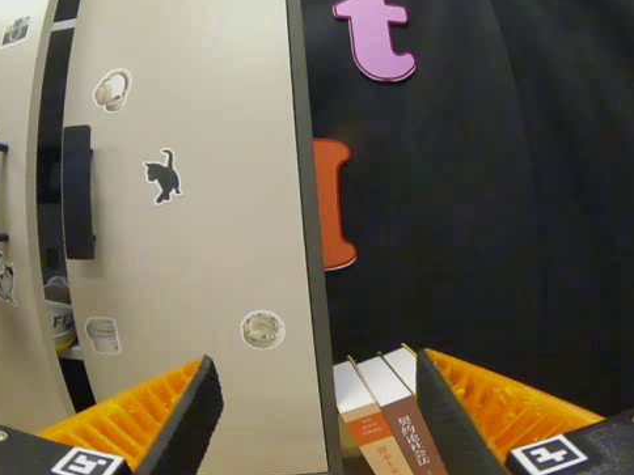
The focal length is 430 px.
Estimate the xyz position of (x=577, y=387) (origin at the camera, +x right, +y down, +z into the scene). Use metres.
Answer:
(0.587, 0.428, 0.774)

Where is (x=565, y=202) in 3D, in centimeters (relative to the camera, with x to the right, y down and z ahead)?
(56.0, -6.5, 82.5)

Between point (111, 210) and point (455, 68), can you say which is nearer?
point (111, 210)

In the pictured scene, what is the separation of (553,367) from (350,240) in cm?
61.5

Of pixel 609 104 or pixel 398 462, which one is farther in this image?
pixel 609 104

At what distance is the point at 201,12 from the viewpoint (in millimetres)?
384

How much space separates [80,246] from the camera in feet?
1.14

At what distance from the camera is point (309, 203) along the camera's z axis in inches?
16.01

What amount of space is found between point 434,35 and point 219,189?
2.731 feet

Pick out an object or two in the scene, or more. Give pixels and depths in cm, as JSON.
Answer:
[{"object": "books", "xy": [393, 445], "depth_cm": 47.0}]

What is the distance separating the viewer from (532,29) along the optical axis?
2.724 feet

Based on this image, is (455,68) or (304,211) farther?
(455,68)

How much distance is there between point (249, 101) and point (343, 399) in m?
0.43

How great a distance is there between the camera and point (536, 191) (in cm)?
89.6

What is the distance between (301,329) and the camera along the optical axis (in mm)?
413

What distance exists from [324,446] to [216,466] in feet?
0.41

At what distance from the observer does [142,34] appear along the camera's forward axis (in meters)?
0.38

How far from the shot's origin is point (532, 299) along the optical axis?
89.1 centimetres
